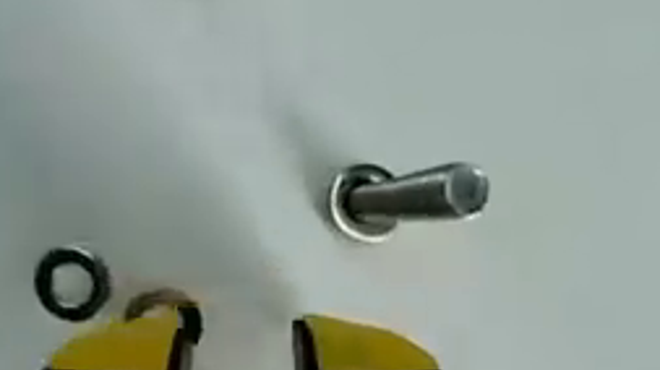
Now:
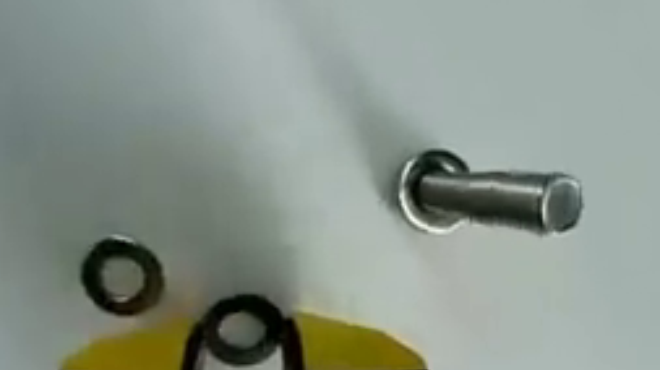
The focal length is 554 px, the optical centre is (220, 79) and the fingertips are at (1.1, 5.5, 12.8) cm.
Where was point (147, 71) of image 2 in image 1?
[95, 92]
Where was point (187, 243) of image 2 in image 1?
[131, 252]
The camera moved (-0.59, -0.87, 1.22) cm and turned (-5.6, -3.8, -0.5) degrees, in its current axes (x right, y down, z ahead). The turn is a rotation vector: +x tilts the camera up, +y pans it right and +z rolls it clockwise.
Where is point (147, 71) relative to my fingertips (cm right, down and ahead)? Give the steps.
Match in image 1: (95, 92)
Lens distortion: small
Corrected for the turn = (95, 92) rotated by (5.6, 3.8, 0.5) degrees = (133, 37)
Disparity in y = 37 - 71 = -34 px
Pixels from centre = 37 - 79 = -42 px
Depth = (focal length * move down - pixels from centre * move ahead) / disparity = (554 * (-0.87) - (-42) * 1.22) / (-34) = (-481.98 - (-51.24)) / (-34) = -430.74 / (-34) = 12.7 cm
Right of the camera = (x - centre x) * depth / focal length = (147 - 220) * 12.7 / 554 = -1.7 cm
Down from the camera = (y - centre y) * depth / focal length = (71 - 79) * 12.7 / 554 = -0.2 cm
From the fingertips = (right, down, depth) - fingertips = (-1.7, -0.2, 12.7) - (1.1, 5.5, 12.8) = (-2.8, -5.7, -0.1) cm
Between the fingers? no
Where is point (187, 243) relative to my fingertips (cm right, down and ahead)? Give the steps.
Match in image 1: (131, 252)
Lens distortion: small
Corrected for the turn = (131, 252) rotated by (5.6, 3.8, 0.5) degrees = (169, 192)
Disparity in y = 192 - 243 = -51 px
Pixels from centre = 192 - 79 = 113 px
Depth = (focal length * move down - pixels from centre * move ahead) / disparity = (554 * (-0.87) - 113 * 1.22) / (-51) = (-481.98 - 137.86) / (-51) = -619.84 / (-51) = 12.2 cm
Right of the camera = (x - centre x) * depth / focal length = (187 - 220) * 12.2 / 554 = -0.7 cm
Down from the camera = (y - centre y) * depth / focal length = (243 - 79) * 12.2 / 554 = 3.6 cm
From the fingertips = (right, down, depth) - fingertips = (-0.7, 3.6, 12.2) - (1.1, 5.5, 12.8) = (-1.8, -1.9, -0.6) cm
Between the fingers? maybe
